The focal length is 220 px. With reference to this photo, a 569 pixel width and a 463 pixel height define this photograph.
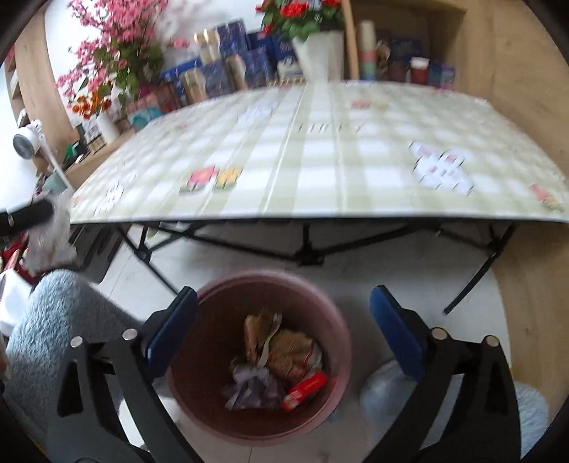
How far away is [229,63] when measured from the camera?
69.7cm

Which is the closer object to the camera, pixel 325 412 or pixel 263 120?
pixel 325 412

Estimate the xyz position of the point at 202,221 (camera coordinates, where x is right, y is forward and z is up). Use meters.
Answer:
(-0.079, 0.200, 0.007)

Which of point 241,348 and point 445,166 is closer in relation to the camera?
point 445,166

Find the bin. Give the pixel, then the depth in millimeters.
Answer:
(320, 292), 289 millimeters

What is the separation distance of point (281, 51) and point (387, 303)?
38.23 inches

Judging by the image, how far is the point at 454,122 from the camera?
276mm

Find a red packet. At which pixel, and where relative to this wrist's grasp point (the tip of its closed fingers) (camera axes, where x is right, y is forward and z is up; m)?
(306, 388), offset (0.036, 0.178, -0.242)

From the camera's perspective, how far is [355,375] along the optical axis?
1.476 ft

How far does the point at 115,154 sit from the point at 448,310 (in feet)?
3.609

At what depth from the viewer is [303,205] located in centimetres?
18.2

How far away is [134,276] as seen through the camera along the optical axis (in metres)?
0.802

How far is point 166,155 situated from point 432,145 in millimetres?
423

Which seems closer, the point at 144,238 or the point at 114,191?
the point at 114,191

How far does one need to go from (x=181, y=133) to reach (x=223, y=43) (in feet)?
1.895

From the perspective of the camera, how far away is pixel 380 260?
0.673 m

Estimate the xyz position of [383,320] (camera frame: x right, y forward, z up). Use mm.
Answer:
(48, 92, -44)

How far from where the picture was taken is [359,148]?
234 mm

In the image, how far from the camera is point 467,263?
0.572m
